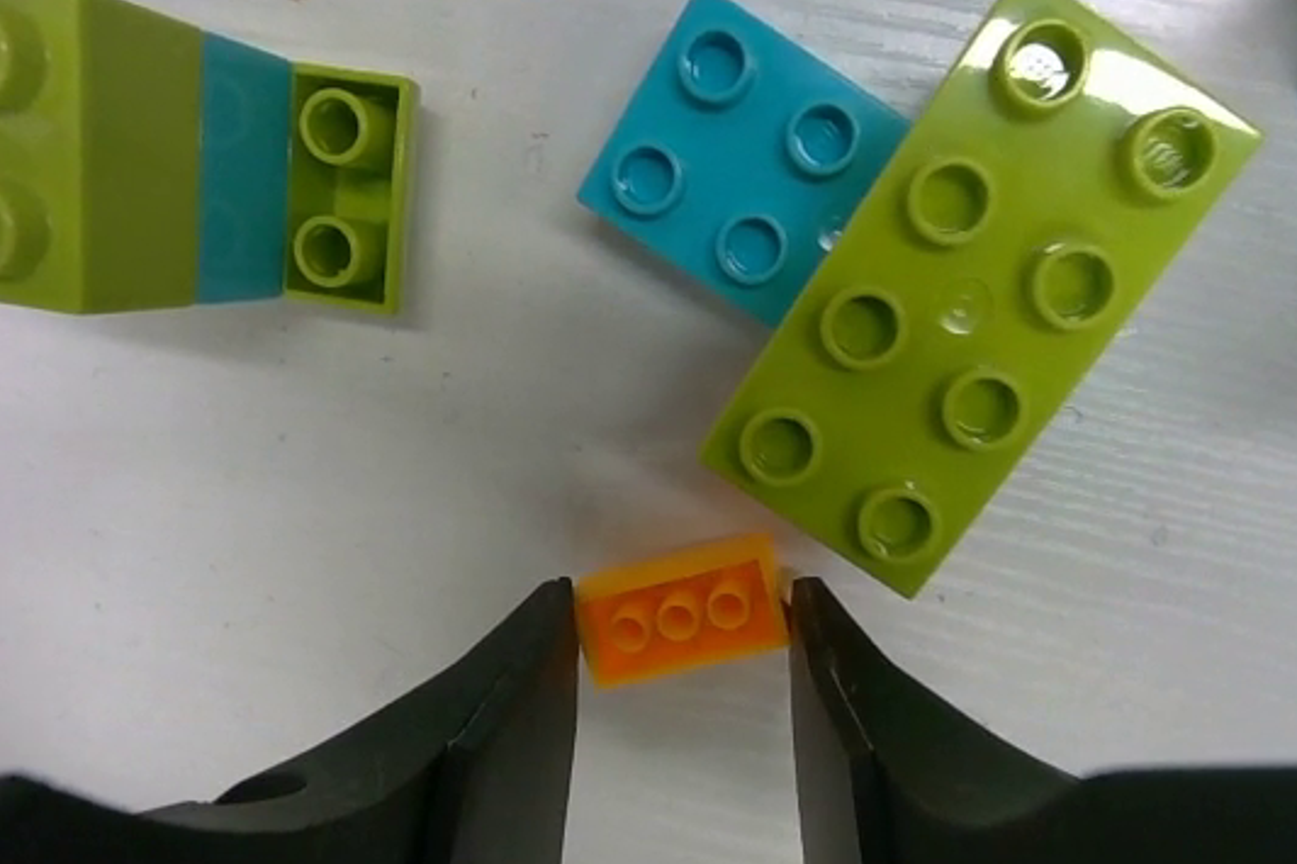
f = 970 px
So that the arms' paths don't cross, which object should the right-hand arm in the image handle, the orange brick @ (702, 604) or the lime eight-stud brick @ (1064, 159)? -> the lime eight-stud brick
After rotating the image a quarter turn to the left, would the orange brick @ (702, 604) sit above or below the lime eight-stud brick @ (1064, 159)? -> below
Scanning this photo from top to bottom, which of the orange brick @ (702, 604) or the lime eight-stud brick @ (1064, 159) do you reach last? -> the orange brick
